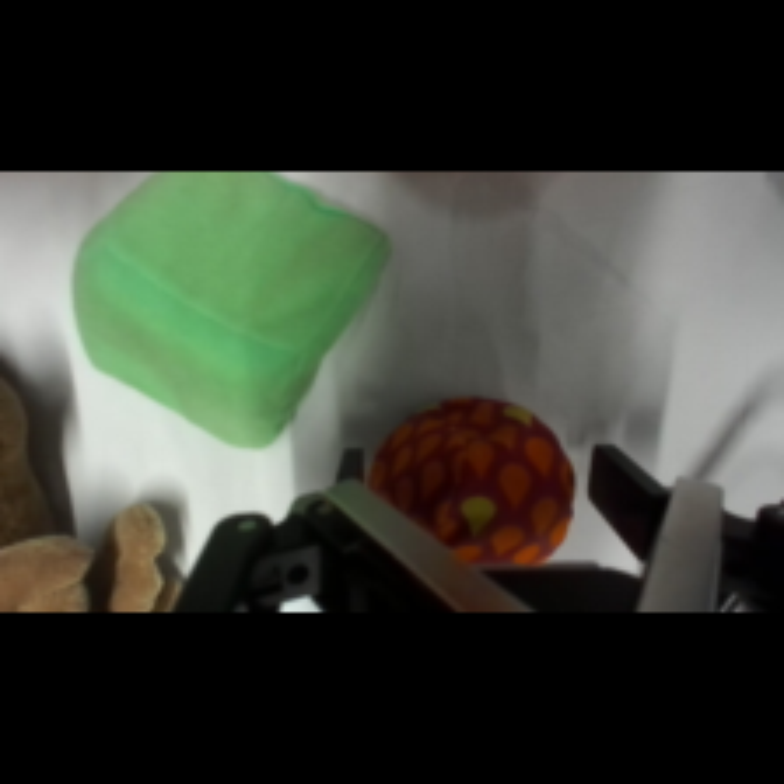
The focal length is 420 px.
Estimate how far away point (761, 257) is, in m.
0.165
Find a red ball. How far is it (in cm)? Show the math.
Location: (474, 484)
Edges: (411, 418), (562, 538)
Span in the image = sqrt((562 - 411)^2 + (538 - 418)^2) = 193 px
Physical span ≈ 6.6 cm
Distance from the camera = focal length * physical span / span in the image = 420 * 6.6 / 193 = 14.4 cm
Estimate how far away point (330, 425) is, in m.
0.182
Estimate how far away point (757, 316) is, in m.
0.170
